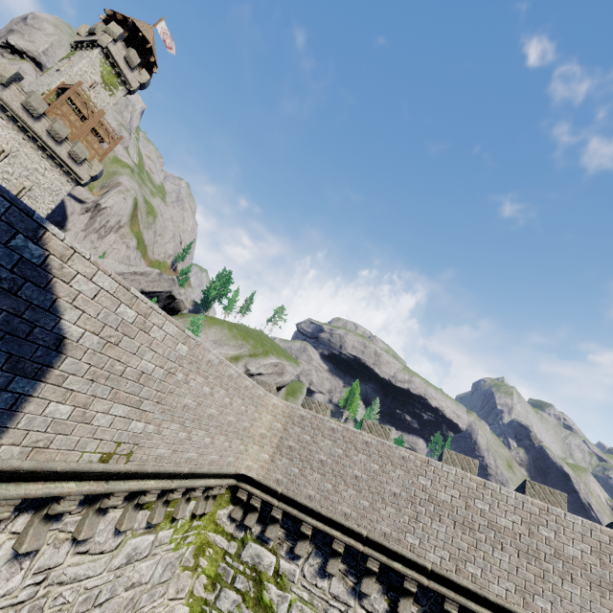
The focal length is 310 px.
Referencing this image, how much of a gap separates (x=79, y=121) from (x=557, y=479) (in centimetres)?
12076

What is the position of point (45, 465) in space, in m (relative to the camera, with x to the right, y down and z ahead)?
(-3.39, 2.07, 3.98)

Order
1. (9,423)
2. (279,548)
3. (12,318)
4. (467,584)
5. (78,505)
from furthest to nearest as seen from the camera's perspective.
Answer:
(279,548)
(467,584)
(78,505)
(9,423)
(12,318)

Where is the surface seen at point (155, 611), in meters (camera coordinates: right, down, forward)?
(-4.05, 8.19, 8.23)

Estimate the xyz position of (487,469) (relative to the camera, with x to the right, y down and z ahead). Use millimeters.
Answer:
(46941, 42458, 79688)

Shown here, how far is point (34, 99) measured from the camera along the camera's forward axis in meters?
29.3

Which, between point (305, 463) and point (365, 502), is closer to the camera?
point (365, 502)

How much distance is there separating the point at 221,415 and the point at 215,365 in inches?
65.7

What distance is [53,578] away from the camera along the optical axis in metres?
5.12

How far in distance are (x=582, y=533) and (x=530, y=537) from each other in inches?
49.5

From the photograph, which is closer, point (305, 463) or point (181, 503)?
point (181, 503)

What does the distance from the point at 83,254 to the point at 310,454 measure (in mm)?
8606

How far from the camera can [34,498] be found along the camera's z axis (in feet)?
14.8

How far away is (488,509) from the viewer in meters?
8.34

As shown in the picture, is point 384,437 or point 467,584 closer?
point 467,584

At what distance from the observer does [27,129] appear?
2988 centimetres

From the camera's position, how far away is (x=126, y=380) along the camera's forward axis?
16.1ft

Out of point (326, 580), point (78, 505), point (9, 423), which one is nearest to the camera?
point (9, 423)

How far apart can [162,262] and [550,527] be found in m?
79.2

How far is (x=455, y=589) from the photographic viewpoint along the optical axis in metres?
7.79

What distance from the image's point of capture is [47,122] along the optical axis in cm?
3106

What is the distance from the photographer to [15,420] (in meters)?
3.59

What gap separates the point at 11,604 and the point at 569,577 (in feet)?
37.3
